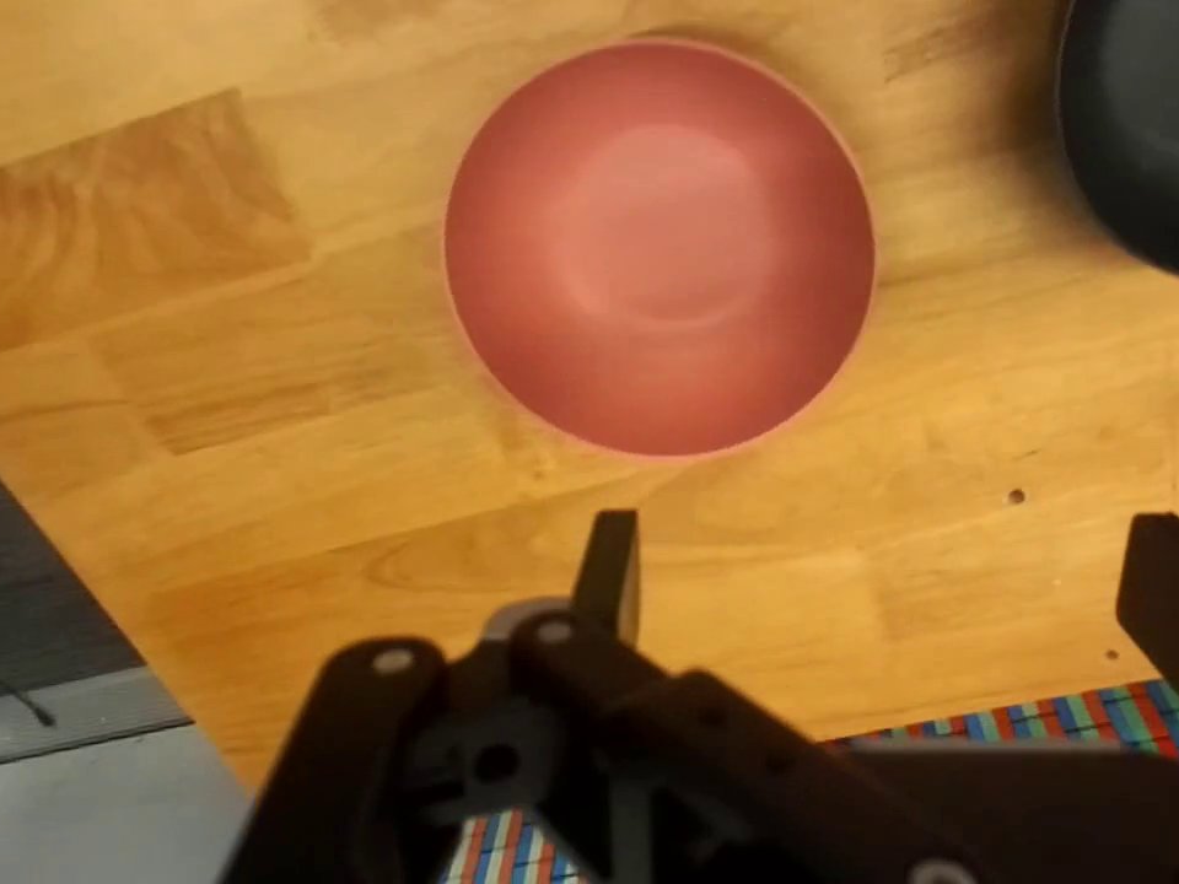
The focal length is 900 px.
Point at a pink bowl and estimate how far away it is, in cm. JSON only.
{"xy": [661, 246], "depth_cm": 41.6}
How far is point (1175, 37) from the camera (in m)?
0.364
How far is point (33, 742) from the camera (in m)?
1.786
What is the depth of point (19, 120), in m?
0.395
